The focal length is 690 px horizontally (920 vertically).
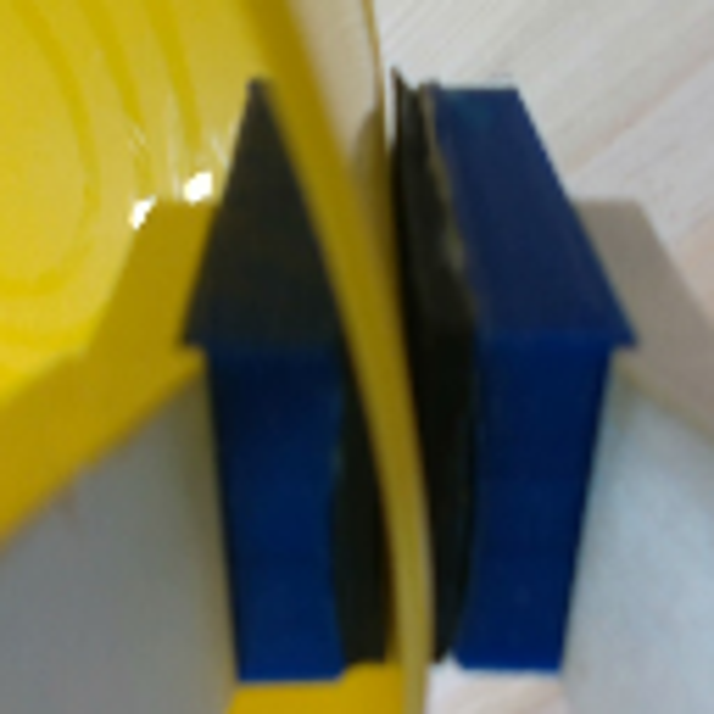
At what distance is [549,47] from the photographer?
0.19 metres

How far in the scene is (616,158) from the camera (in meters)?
0.20

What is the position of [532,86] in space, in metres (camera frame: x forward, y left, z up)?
(0.195, -0.049, 0.057)

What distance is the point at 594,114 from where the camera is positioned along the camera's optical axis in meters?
0.20

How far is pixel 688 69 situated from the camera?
19.3 cm

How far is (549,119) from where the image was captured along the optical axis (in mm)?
199

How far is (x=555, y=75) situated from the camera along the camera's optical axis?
0.636 ft

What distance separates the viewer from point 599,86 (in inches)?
7.69

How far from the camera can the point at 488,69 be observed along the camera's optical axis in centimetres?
19.3

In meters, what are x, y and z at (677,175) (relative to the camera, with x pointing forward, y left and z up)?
(0.206, -0.095, 0.040)
